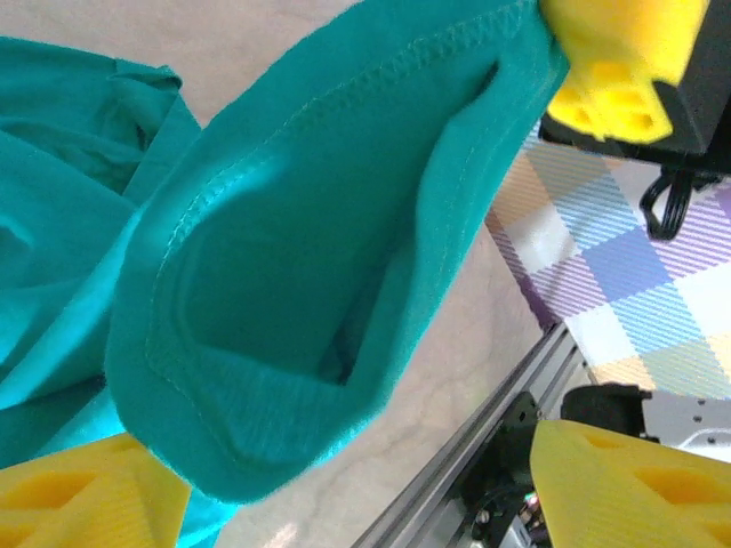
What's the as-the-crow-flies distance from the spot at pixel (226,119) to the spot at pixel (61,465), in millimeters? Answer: approx. 65 mm
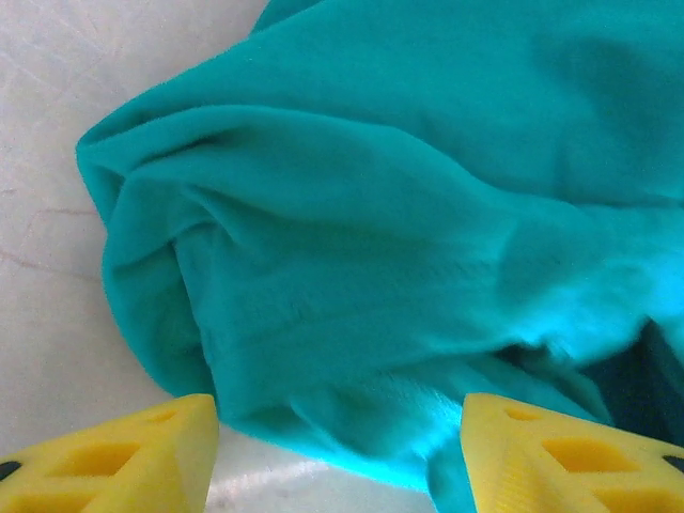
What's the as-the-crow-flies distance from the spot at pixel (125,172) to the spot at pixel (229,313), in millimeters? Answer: approx. 46 mm
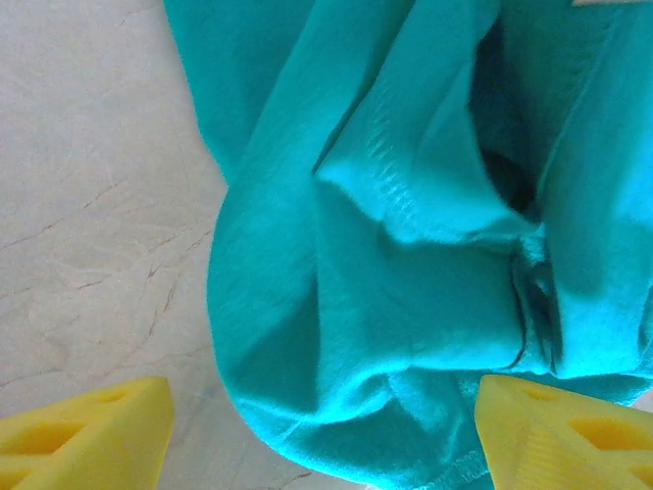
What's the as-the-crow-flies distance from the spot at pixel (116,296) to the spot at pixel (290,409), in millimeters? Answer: approx. 72 mm
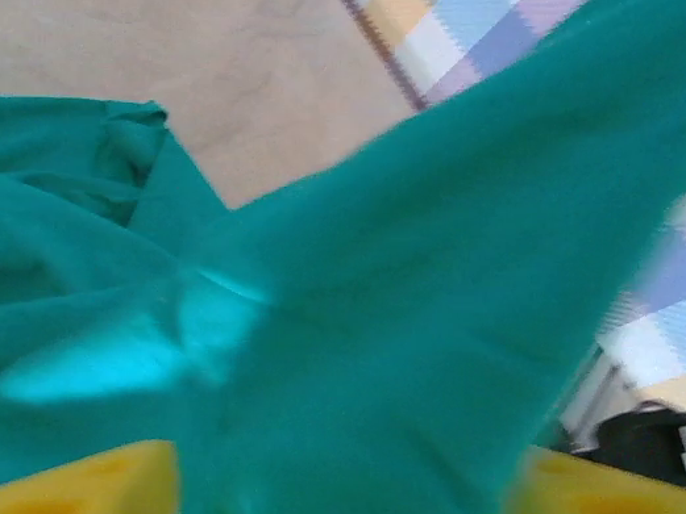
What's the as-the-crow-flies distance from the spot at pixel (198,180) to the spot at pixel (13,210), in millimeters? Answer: approx. 134 mm
